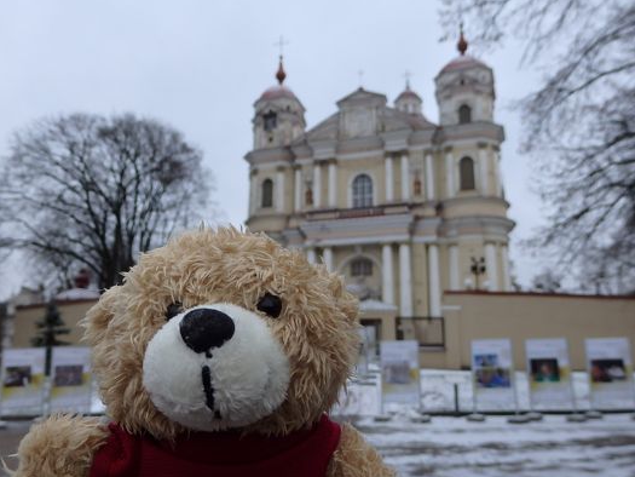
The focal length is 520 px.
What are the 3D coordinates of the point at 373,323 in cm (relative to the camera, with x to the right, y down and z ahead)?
(258, 396, 2428)

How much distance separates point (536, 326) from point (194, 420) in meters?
18.4

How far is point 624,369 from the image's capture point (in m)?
10.8

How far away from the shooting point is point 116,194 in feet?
82.8

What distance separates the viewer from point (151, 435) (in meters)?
1.54

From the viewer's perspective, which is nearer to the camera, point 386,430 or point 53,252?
point 386,430

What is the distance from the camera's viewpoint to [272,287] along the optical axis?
1569mm

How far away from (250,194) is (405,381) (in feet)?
82.5

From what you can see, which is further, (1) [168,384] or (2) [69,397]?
(2) [69,397]

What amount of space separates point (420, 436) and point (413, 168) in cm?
2436

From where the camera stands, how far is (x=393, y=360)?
1073 cm

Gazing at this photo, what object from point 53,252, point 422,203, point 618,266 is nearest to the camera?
point 618,266

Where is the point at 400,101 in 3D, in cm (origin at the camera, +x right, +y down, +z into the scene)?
(758, -1252, 4734)

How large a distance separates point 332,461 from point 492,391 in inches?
387

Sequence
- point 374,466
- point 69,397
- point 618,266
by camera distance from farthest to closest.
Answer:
point 69,397, point 618,266, point 374,466

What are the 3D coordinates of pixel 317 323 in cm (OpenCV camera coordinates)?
(0, 26, 157)

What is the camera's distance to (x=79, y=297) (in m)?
24.4

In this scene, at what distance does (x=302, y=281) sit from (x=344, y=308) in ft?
0.61

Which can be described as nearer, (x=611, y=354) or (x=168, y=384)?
(x=168, y=384)

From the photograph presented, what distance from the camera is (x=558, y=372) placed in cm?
1069

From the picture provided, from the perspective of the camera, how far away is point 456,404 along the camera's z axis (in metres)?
10.6

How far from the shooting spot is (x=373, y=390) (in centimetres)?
1297

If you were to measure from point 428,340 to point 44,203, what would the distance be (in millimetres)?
18635
